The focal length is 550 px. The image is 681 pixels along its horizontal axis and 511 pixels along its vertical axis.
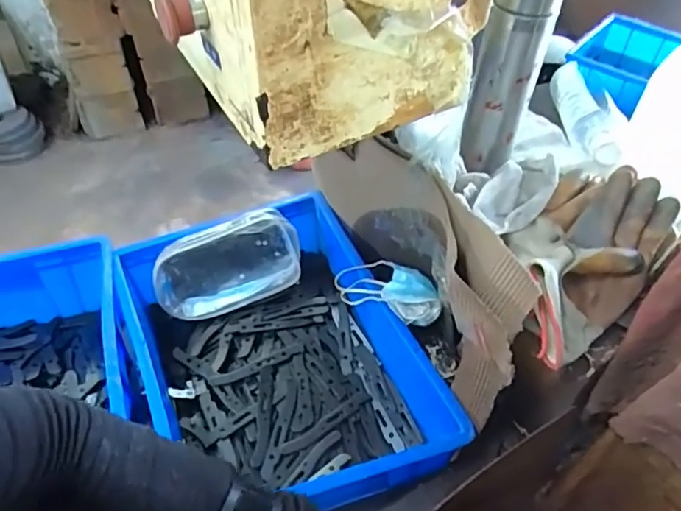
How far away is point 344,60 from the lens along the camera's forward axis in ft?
1.300

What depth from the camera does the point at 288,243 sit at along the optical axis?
0.767 m

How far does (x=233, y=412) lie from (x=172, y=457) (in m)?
0.327

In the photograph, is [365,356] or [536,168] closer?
[536,168]

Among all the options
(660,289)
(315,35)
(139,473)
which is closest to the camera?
(139,473)

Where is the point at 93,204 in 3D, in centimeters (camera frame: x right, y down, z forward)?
(-87.6, -18.2, 198.4)

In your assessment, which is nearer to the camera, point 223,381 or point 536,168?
point 536,168

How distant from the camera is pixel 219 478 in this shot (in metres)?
0.351

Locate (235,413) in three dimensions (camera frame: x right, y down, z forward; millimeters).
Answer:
(-125, 189, 665)

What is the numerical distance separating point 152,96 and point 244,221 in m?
1.534

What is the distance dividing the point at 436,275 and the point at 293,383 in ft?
0.783

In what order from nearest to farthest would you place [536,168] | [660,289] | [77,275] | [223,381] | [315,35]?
1. [315,35]
2. [660,289]
3. [536,168]
4. [223,381]
5. [77,275]

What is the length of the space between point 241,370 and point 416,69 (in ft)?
1.448

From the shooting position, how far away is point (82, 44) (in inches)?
72.65

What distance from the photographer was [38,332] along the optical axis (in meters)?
0.789

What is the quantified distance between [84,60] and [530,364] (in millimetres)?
1891

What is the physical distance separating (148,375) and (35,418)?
350 mm

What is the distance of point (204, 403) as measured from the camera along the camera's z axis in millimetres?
679

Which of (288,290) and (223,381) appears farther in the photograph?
(288,290)

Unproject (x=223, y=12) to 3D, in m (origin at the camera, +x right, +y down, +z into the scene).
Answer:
(-0.082, -0.169, 0.388)

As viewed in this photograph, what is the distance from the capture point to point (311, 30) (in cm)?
36.6

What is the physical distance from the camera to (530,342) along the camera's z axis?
1.791 feet

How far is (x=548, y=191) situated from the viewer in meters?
0.543
